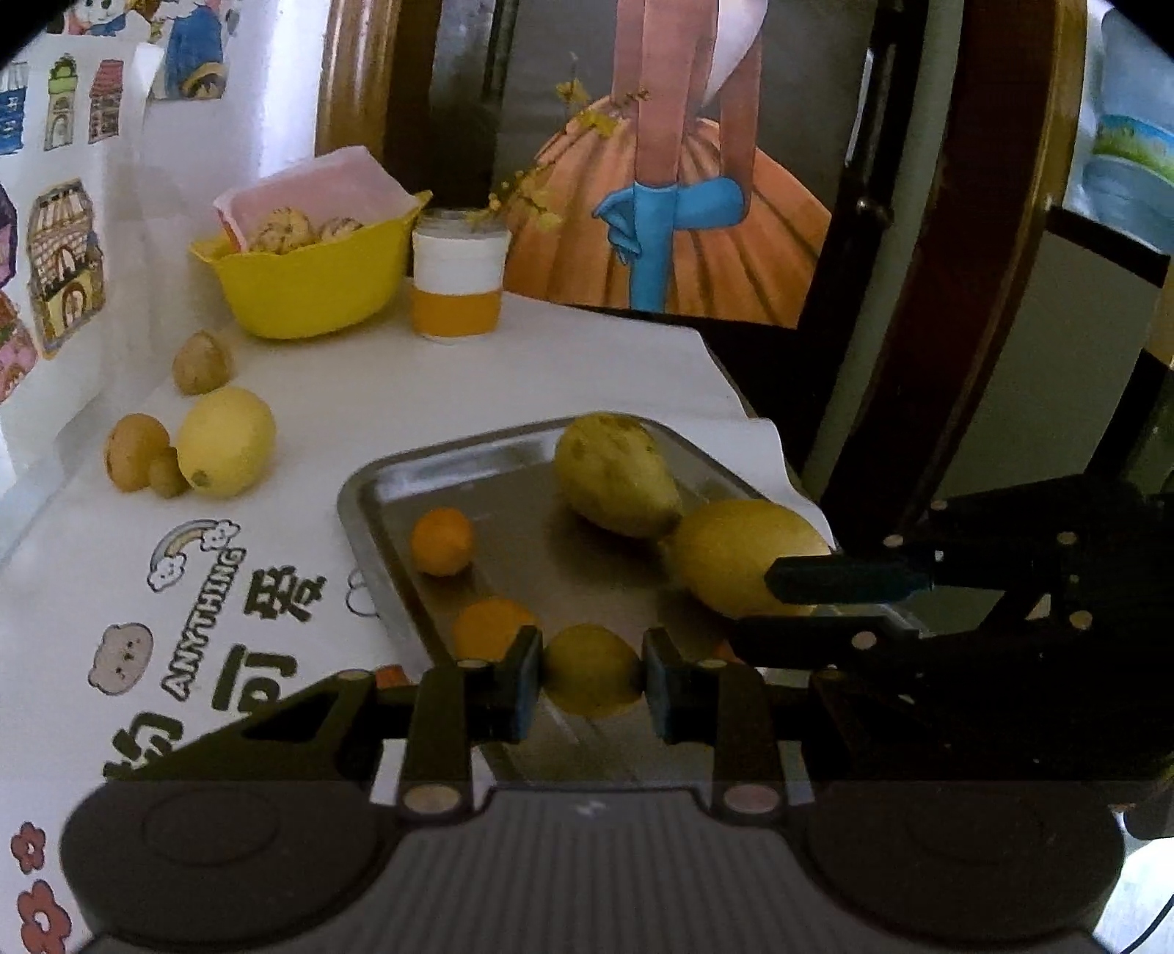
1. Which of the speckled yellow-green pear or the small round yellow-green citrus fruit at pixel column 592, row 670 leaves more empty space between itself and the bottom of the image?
the speckled yellow-green pear
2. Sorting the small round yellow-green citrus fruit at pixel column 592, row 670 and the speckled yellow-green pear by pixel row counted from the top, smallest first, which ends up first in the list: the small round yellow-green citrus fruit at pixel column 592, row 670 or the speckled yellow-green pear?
the speckled yellow-green pear
